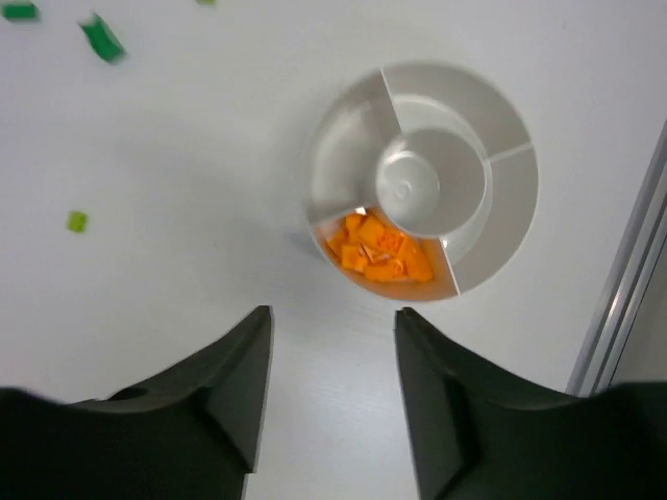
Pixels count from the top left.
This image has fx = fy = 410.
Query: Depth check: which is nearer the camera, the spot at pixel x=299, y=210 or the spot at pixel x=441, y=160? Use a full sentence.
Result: Measured from the camera, the closer of the spot at pixel x=299, y=210 and the spot at pixel x=441, y=160 is the spot at pixel x=441, y=160.
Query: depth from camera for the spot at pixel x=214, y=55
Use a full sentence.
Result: The depth at the spot at pixel x=214, y=55 is 326 millimetres.
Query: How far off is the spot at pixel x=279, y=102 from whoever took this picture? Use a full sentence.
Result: Along the camera's viewing axis, the spot at pixel x=279, y=102 is 332 millimetres out.
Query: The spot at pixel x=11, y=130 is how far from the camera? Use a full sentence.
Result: The camera sees the spot at pixel x=11, y=130 at a depth of 328 millimetres.
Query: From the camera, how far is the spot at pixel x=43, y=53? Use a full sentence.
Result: The camera is separated from the spot at pixel x=43, y=53 by 322 millimetres.
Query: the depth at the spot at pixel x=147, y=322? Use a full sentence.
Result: Looking through the camera, the spot at pixel x=147, y=322 is about 349 millimetres away.
